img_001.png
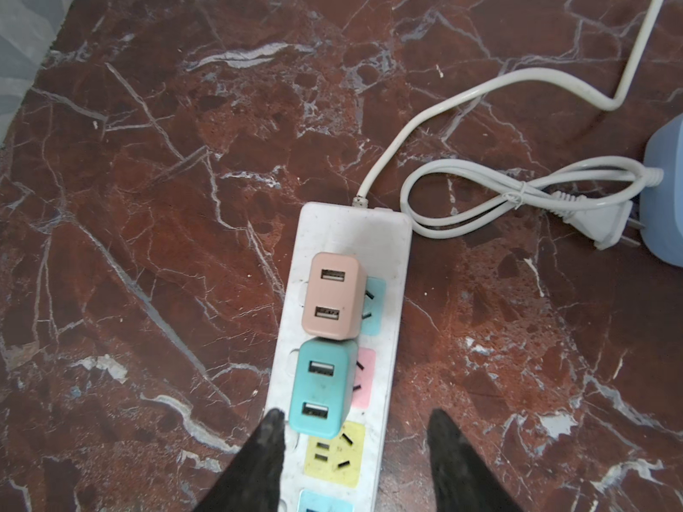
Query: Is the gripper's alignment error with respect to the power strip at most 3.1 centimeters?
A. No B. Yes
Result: B
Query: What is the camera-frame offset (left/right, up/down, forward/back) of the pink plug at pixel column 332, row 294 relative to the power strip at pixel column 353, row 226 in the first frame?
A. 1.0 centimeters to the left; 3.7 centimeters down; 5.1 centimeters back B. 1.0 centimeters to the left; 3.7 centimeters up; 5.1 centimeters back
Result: A
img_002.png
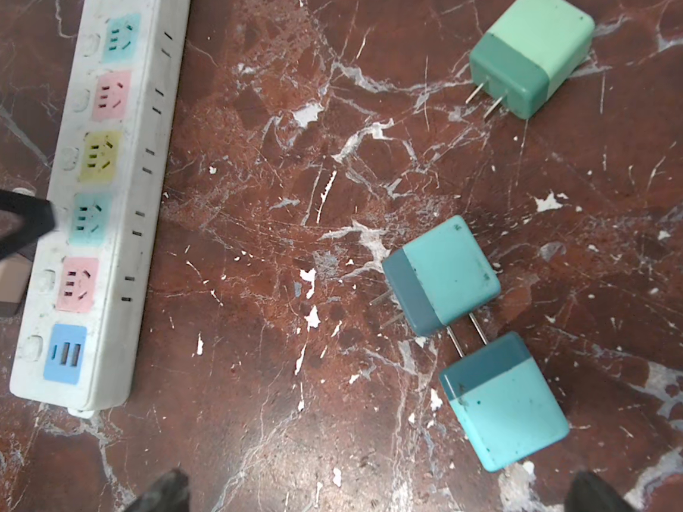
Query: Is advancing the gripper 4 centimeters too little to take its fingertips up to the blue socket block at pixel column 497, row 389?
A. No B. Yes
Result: B
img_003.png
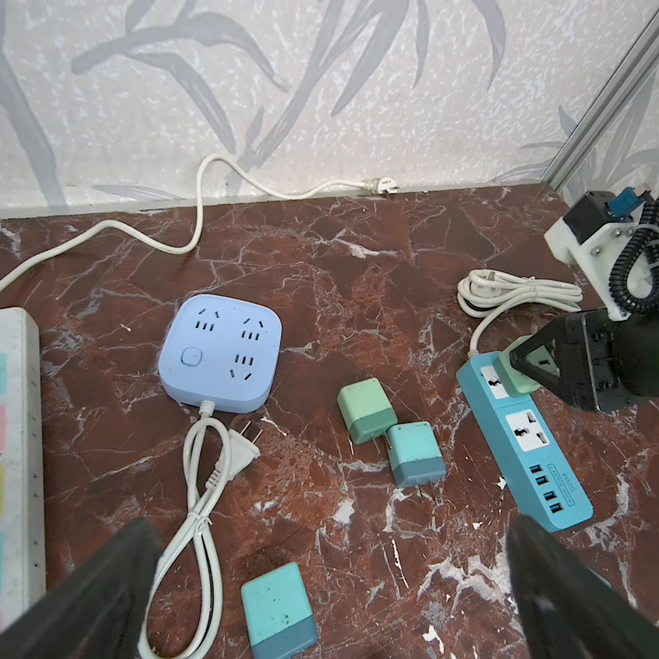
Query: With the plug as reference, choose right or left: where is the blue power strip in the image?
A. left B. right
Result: B
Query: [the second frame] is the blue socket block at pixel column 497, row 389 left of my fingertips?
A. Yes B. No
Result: B
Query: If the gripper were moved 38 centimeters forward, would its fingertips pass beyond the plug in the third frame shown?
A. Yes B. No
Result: A
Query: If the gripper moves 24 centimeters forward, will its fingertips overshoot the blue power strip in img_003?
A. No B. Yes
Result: B
